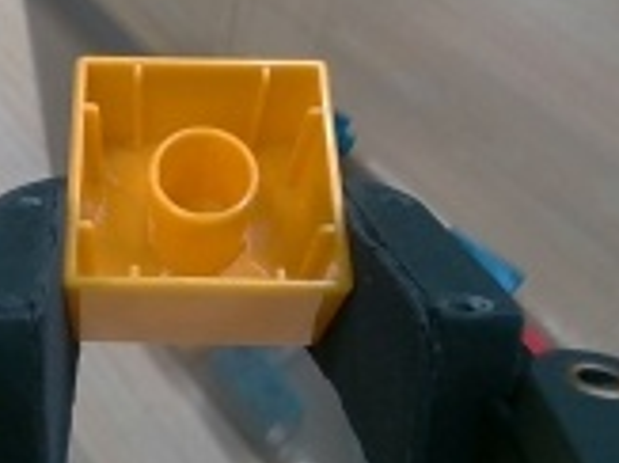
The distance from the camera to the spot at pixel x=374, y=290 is 0.087m.
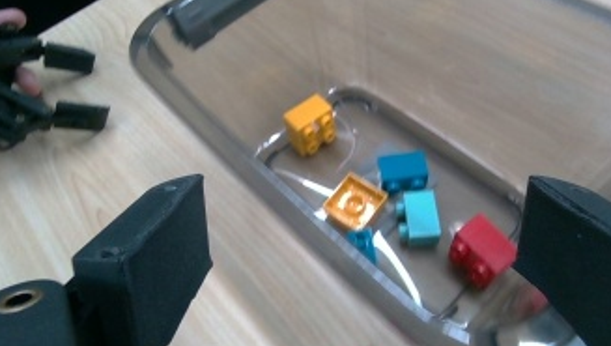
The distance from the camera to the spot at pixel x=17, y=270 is 0.308m.
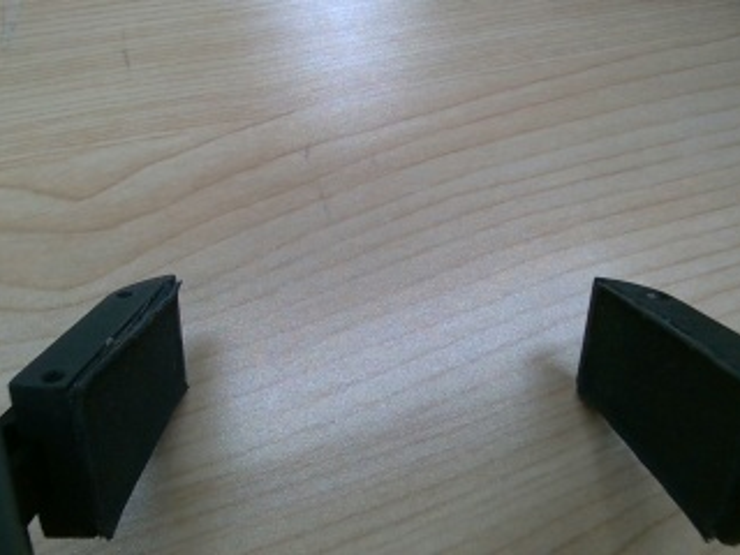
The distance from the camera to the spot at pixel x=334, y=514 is 0.091m.
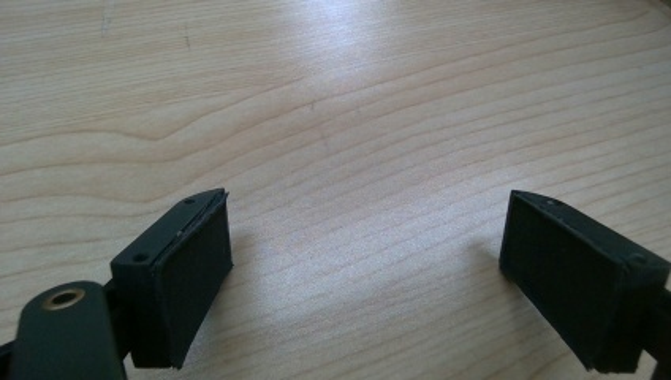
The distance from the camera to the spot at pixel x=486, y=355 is 0.091m.
